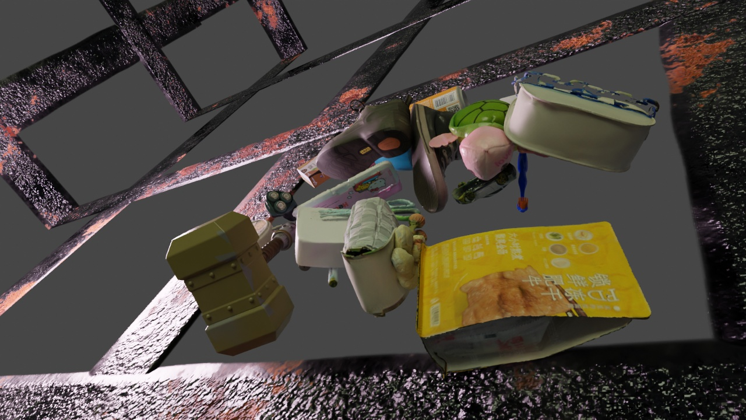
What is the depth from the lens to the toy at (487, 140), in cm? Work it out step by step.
Edge pixels: (432, 147), (506, 101)
True size across the line of sight ≈ 13.9 cm
Size in the image = √((506 - 432)² + (147 - 101)²) = 87 px
Focal length ≈ 530 px
Distance = focal length · true size / size in the image = 530 · 13.9 / 87 = 84.7 cm
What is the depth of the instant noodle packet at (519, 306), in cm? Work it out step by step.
Edge pixels: (416, 325), (642, 290)
True size across the line of sight ≈ 25.3 cm
Size in the image = √((642 - 416)² + (325 - 290)²) = 229 px
Distance = focal length · true size / size in the image = 530 · 25.3 / 229 = 58.6 cm
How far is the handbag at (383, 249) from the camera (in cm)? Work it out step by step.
Edge pixels: (379, 197), (379, 316)
True size across the line of sight ≈ 17.0 cm
Size in the image = 316 - 197 = 119 px
Distance = focal length · true size / size in the image = 530 · 17.0 / 119 = 75.7 cm
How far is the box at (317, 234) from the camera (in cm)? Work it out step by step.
Edge pixels: (321, 207), (321, 267)
True size across the line of sight ≈ 9.9 cm
Size in the image = 267 - 207 = 60 px
Distance = focal length · true size / size in the image = 530 · 9.9 / 60 = 87.5 cm
